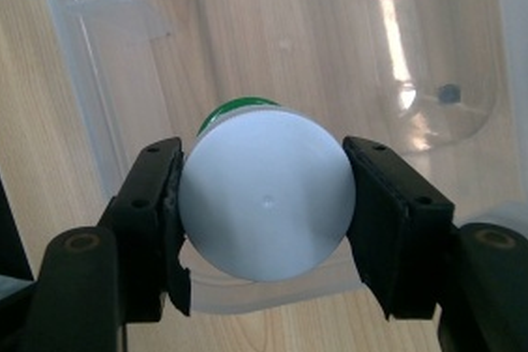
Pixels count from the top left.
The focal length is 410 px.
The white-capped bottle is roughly 37mm across.
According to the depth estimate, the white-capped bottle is 86mm from the camera.
